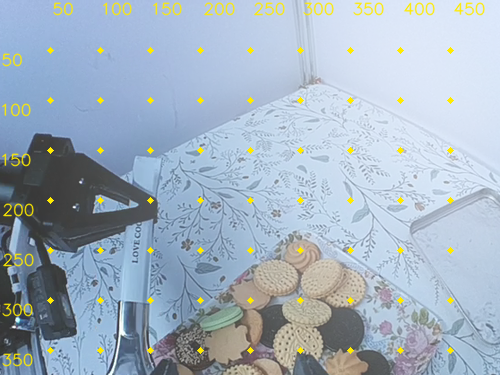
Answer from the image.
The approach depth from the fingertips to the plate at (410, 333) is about 11.8 centimetres.
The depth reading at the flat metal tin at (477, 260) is 28.6 centimetres.
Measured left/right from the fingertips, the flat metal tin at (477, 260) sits 29.8 centimetres to the right.
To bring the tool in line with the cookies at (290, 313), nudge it right.
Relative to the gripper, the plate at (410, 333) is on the right.
